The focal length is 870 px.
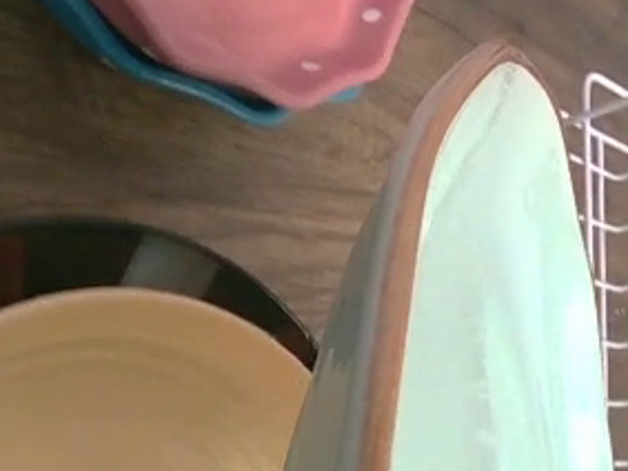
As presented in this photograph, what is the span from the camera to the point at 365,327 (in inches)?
3.52

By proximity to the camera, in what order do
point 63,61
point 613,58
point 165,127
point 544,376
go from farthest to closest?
point 613,58, point 165,127, point 63,61, point 544,376

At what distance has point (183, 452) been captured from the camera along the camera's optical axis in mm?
241

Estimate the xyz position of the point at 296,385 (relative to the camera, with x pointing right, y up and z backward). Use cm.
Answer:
(-0.5, -4.5, -25.7)

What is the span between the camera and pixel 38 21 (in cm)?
26.0

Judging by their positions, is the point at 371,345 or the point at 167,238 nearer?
the point at 371,345

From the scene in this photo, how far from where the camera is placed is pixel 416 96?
0.393m

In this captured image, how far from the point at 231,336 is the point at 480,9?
267mm

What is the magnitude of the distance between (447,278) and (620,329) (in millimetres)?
381

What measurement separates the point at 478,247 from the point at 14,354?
106 millimetres

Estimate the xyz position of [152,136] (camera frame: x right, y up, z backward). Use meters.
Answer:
(-0.053, 0.032, -0.284)

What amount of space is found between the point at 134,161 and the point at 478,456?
0.155 metres

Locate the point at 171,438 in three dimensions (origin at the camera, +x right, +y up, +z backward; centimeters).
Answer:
(-4.0, -5.7, -23.9)

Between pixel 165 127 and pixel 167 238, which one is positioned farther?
pixel 165 127

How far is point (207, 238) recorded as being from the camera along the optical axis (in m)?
0.296

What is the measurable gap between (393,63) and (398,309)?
0.305 m

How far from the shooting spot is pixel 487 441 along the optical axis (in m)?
0.174

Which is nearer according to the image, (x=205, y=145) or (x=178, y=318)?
(x=178, y=318)

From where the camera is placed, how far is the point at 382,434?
8.3 centimetres

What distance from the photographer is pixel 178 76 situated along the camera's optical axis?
26.2cm

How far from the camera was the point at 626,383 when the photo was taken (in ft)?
1.657

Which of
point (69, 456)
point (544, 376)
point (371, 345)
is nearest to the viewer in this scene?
point (371, 345)

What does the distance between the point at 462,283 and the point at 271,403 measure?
0.351 ft
